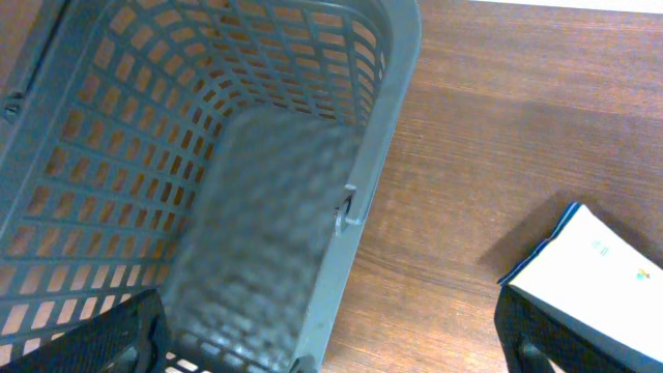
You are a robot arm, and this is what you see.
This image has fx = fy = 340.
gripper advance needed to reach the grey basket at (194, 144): 37 centimeters.
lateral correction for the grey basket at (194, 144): Left.
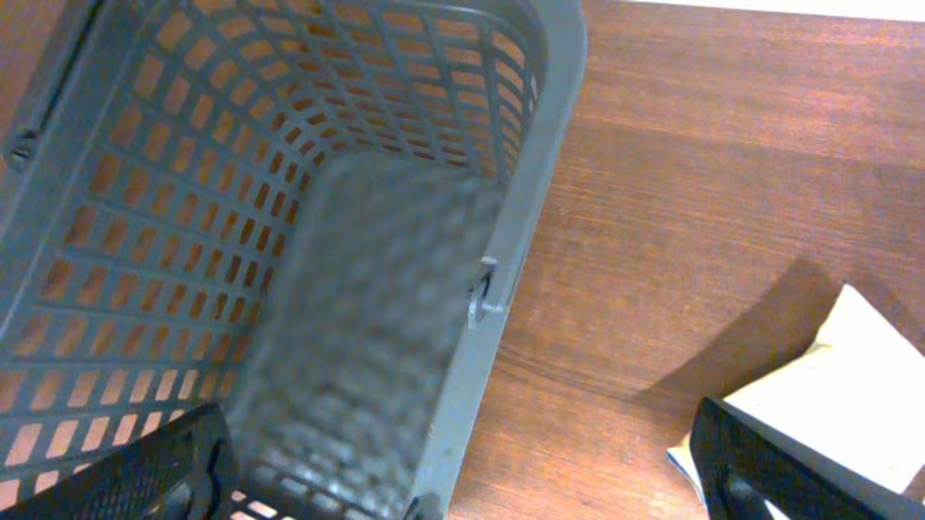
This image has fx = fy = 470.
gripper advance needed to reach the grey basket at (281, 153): 39 centimeters.
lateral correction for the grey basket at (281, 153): Left.
